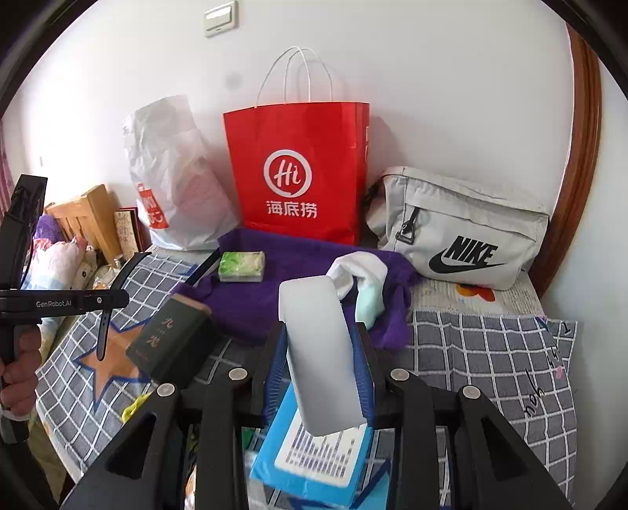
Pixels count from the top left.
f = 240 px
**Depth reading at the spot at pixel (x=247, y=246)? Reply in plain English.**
Approximately 467 mm.

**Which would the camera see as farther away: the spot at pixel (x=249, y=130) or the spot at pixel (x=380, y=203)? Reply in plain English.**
That would be the spot at pixel (x=380, y=203).

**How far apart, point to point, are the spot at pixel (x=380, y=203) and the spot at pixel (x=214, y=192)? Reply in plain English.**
Around 317 mm, point to point.

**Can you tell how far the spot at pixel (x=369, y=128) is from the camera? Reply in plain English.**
400 mm, roughly.

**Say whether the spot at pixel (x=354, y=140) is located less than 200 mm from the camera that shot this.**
no

